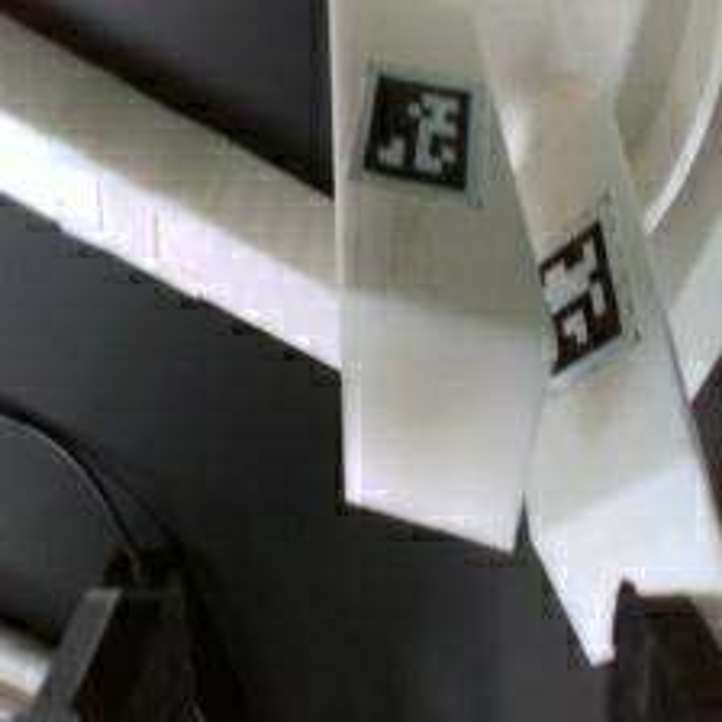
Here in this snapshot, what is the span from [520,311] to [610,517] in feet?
0.16

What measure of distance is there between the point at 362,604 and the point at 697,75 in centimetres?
23.2

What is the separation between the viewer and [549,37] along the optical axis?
155 millimetres

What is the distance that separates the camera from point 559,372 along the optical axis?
127 millimetres

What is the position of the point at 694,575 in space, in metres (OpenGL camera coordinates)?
(0.075, -0.028, -0.117)

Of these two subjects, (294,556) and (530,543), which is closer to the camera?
(530,543)

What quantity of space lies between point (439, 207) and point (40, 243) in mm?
213

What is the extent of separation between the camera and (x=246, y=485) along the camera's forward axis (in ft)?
0.92

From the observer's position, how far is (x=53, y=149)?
6.83 inches

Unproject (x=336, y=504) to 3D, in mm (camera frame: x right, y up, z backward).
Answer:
(-16, -46, -275)

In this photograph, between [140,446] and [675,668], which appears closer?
[675,668]

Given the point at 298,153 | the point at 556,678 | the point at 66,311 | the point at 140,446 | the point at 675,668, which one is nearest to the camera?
the point at 675,668

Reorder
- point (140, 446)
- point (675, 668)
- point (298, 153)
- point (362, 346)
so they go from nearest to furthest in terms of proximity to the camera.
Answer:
point (675, 668) → point (362, 346) → point (298, 153) → point (140, 446)

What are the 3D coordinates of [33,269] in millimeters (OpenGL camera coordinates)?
(-155, 23, -239)

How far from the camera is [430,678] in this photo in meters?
0.33

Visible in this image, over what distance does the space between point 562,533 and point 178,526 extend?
0.25 meters

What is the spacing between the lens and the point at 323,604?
1.033 ft

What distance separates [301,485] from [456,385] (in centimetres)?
19.5

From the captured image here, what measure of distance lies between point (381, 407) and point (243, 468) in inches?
7.72

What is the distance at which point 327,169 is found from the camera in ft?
0.65

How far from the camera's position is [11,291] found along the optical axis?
246 mm

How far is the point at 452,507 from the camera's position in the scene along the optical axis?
0.336ft

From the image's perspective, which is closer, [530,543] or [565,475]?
[565,475]
